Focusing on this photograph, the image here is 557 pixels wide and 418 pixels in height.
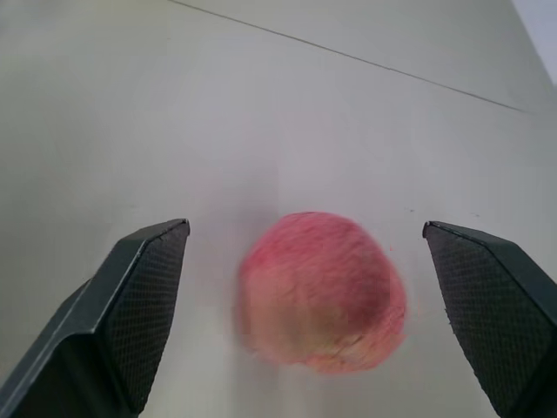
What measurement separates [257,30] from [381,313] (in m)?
0.24

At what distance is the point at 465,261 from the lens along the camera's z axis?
81 mm

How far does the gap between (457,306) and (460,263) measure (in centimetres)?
1.1

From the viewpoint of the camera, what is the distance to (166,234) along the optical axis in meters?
0.08

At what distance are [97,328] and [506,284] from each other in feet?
0.24

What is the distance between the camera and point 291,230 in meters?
0.12

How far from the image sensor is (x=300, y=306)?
0.335 feet

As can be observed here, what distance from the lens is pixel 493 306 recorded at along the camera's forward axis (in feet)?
0.23

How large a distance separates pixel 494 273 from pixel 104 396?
0.08 meters

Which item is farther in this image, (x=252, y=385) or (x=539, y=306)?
(x=252, y=385)

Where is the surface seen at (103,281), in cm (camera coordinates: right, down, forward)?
(-3.1, 1.3, 6.3)

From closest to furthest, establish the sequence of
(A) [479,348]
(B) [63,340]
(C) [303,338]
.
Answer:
(B) [63,340], (A) [479,348], (C) [303,338]

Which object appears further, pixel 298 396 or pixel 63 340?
pixel 298 396

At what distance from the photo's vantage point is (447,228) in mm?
91

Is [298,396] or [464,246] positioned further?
[298,396]

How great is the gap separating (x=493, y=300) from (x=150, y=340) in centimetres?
7.2

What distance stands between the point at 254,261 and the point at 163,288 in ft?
0.15

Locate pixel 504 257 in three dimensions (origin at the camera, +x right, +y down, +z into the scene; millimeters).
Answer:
(47, 10, 70)

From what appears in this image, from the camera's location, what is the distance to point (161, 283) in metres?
0.08

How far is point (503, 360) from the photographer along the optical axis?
67 mm

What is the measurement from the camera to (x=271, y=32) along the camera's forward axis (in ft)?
0.88

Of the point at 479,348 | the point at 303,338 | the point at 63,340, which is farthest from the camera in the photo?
the point at 303,338

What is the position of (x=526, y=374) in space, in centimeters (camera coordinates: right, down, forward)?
(4.5, 3.0, 6.1)
